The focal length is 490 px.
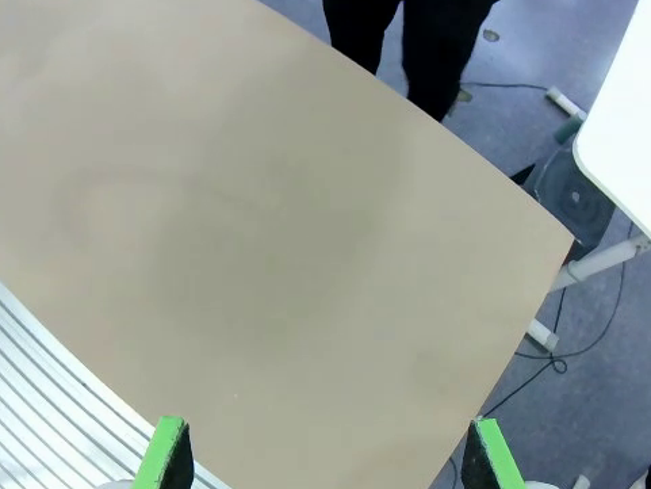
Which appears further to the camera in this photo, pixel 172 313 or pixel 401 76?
pixel 401 76

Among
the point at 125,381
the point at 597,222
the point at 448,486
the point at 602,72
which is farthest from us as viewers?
the point at 602,72

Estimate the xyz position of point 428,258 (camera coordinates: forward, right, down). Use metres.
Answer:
(0.671, 0.143, 0.018)

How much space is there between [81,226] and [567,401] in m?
1.667

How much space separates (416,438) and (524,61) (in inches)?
76.93

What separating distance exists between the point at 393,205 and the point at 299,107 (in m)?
0.201

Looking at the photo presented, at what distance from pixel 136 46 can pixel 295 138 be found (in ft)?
1.026

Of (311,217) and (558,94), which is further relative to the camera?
(558,94)

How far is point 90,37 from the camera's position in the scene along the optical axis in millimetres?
705

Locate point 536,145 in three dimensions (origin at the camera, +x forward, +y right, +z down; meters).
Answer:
(1.867, 0.864, -0.420)

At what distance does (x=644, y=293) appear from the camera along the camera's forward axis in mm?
1777

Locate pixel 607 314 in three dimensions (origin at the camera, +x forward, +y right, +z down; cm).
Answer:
(171.1, 111.9, 26.1)

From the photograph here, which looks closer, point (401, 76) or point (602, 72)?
point (401, 76)

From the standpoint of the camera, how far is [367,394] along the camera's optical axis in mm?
602

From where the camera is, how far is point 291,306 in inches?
24.47

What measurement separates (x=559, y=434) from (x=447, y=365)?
1245mm

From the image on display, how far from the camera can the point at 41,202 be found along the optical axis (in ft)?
2.008

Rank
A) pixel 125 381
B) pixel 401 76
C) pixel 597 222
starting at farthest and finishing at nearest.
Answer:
pixel 401 76, pixel 597 222, pixel 125 381

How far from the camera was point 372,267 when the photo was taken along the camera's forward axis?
655mm

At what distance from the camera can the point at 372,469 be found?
1.878ft

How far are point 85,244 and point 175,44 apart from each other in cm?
35.0

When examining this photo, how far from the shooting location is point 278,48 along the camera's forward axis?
0.743 m

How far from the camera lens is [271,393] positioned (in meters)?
0.584
